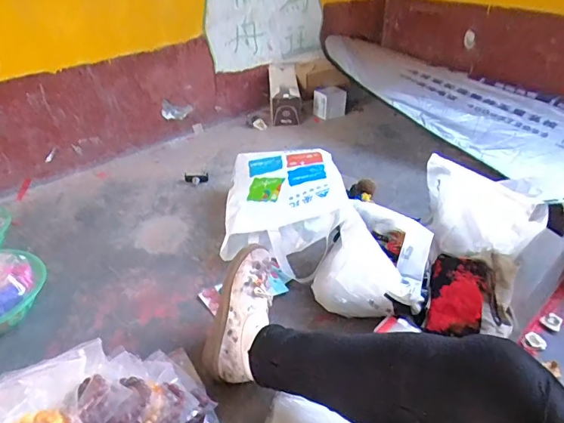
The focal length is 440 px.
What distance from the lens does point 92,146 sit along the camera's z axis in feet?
4.646

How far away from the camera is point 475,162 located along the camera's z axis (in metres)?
1.350

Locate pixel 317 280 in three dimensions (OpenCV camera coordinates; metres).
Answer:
(0.074, 0.143, 0.917)

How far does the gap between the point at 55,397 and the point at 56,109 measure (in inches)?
37.16

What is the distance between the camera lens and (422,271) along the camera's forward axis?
844 mm

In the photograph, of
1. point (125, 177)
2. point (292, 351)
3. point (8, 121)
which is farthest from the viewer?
point (125, 177)

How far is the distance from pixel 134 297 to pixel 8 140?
2.186 ft

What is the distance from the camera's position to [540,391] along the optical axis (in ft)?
1.488

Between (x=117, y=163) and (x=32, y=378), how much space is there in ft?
3.154

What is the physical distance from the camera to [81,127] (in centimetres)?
136.6

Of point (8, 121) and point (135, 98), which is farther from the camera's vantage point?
point (135, 98)

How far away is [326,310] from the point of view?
892 mm

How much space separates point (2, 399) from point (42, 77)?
931 millimetres

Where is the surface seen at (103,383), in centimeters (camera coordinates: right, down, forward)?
(-24.3, 23.3, 60.2)

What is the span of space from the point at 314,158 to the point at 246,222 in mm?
255

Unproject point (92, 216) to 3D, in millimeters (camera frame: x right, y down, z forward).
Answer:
(-506, 13, 1185)

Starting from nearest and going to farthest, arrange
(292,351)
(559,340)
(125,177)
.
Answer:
(292,351) < (559,340) < (125,177)

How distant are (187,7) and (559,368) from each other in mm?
1456

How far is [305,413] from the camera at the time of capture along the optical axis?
702 millimetres

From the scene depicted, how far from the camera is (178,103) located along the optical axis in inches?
62.86

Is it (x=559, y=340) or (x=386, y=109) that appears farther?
(x=386, y=109)

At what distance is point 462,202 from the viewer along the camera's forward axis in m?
0.911
